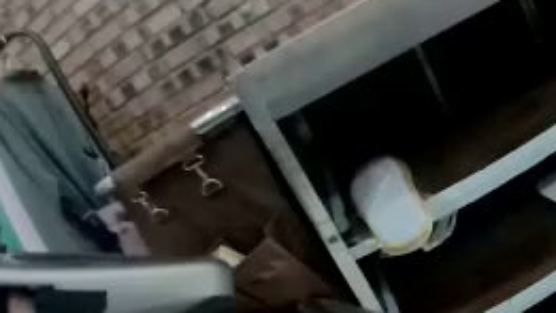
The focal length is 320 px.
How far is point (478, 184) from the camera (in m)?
0.476
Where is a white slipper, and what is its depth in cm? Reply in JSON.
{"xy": [395, 203], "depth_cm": 49.8}
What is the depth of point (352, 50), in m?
0.402
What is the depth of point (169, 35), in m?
0.938
